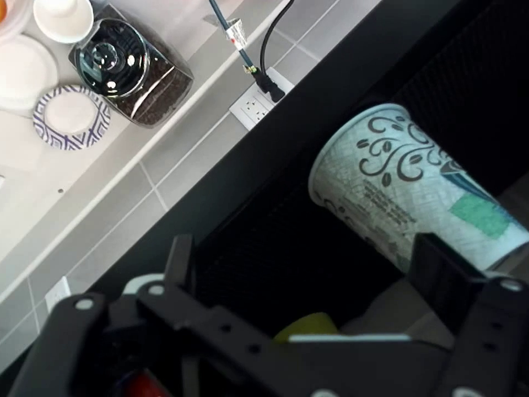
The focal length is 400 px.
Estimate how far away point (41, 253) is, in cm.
94.3
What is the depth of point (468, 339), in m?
0.087
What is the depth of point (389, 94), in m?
0.262
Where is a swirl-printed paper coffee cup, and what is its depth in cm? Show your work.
Pixel: (389, 182)
Edges: (376, 248), (458, 165)
Size in pixels = √((458 - 376)² + (248 - 165)²) = 117 px
Physical size ≈ 6.5 cm
Depth = focal length · physical size / size in pixels = 400 · 6.5 / 117 = 22.2 cm
